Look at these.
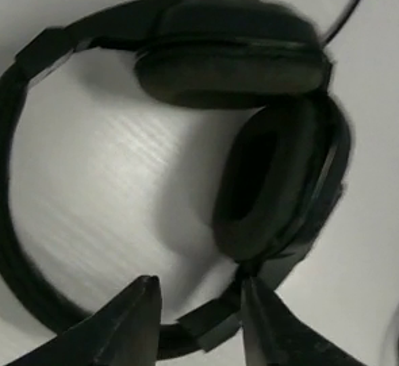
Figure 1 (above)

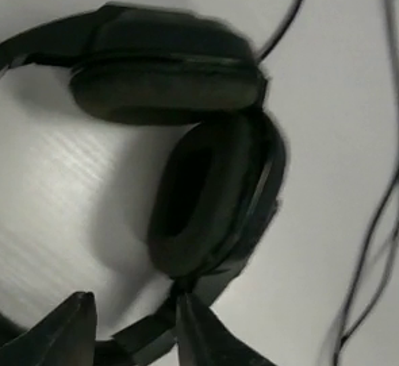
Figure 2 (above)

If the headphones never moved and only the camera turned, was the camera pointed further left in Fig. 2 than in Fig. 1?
No.
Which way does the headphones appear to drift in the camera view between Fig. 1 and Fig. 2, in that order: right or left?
Left.
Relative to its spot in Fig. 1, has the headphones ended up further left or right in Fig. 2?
Left.
